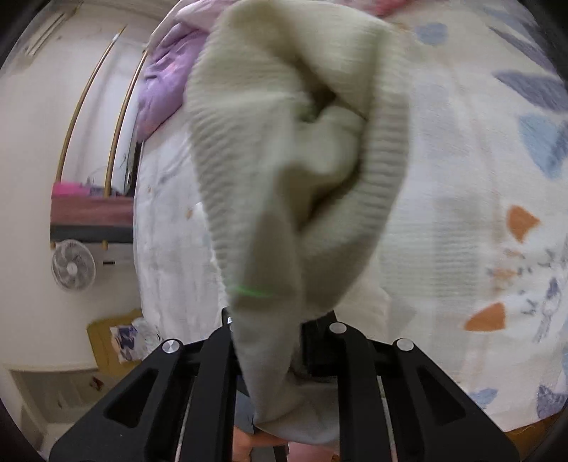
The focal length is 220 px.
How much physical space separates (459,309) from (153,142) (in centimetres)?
117.9

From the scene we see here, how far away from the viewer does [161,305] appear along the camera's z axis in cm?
74.9

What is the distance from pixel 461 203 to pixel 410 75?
212 mm

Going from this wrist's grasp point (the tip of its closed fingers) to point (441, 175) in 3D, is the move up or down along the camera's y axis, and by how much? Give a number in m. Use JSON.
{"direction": "up", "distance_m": 0.106}

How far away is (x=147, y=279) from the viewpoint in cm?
86.0

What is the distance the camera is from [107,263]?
4.223 ft

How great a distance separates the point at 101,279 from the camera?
1.227m

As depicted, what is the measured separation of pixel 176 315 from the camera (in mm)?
656

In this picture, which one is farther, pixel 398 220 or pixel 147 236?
pixel 147 236

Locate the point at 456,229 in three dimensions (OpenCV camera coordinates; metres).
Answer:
(0.201, -0.004, 0.196)

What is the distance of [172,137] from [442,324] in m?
0.945

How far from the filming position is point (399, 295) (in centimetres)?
24.9

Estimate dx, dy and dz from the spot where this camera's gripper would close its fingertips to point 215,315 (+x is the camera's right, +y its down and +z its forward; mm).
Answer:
(-171, 171, 373)

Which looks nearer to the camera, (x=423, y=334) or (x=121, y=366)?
(x=423, y=334)

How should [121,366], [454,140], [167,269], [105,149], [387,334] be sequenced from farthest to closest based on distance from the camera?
[105,149]
[121,366]
[167,269]
[387,334]
[454,140]

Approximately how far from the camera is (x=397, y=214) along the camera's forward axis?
0.815 ft

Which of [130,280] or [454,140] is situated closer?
[454,140]

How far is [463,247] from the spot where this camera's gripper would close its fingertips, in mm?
216

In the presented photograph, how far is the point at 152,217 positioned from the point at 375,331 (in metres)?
0.880

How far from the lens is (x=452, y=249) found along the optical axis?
0.198 m

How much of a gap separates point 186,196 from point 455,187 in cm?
63.8

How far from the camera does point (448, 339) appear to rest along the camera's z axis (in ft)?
0.634

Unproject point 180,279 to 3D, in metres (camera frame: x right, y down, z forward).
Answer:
(-0.320, 0.146, 0.622)

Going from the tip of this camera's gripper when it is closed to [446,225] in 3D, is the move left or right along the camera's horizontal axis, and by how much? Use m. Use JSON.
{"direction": "right", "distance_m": 0.190}

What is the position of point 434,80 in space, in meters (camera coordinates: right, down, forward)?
(0.227, -0.229, 0.208)

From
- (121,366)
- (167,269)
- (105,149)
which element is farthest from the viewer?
(105,149)

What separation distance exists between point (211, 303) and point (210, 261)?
0.107 metres
